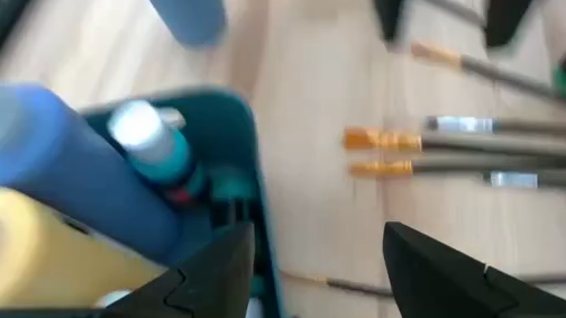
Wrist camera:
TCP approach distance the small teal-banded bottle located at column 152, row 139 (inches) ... 3
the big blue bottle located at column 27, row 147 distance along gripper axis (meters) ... 0.04
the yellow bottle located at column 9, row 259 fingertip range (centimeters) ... 10
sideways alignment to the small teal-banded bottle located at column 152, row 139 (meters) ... left: 0.08
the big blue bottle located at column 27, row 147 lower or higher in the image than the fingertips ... higher
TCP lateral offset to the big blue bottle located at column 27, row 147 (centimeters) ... left: 11
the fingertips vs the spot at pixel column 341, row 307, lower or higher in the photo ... higher
